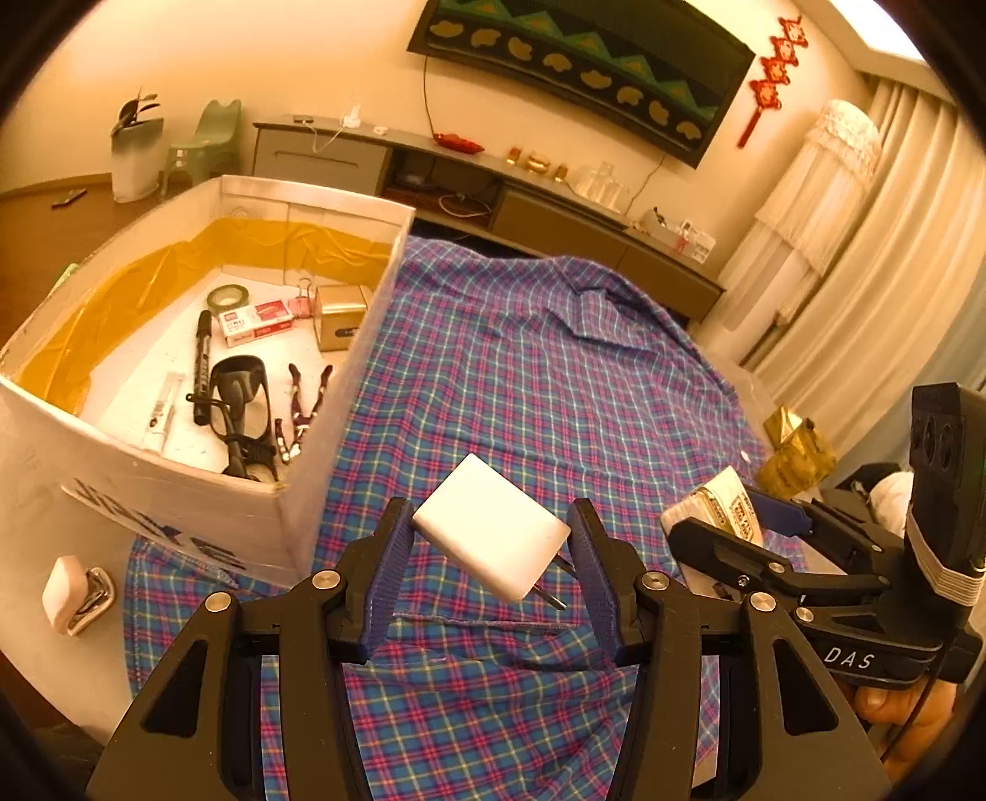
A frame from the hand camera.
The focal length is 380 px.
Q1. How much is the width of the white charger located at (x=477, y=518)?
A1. 0.040 m

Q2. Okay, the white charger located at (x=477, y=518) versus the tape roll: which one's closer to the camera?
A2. the white charger

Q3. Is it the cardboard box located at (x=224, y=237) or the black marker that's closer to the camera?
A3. the black marker

